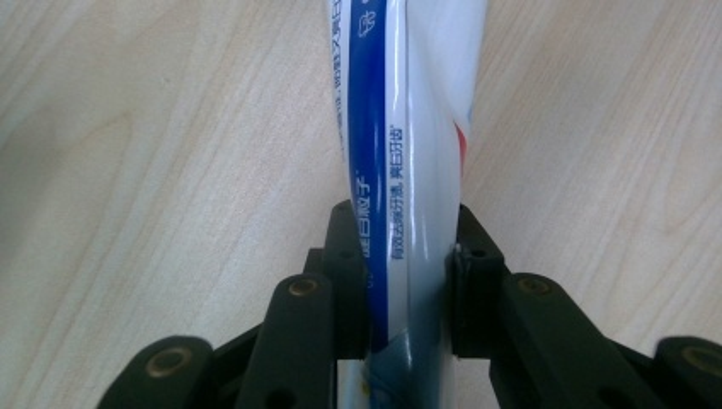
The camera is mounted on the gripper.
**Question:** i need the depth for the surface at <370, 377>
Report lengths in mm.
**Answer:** 84 millimeters.

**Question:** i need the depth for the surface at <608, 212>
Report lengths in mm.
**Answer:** 122 millimeters.

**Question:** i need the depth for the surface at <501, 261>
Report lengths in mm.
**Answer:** 77 millimeters.

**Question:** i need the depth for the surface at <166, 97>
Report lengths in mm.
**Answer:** 113 millimeters.

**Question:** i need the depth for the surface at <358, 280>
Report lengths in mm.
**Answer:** 77 millimeters.

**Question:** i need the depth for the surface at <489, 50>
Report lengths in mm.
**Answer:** 119 millimeters.

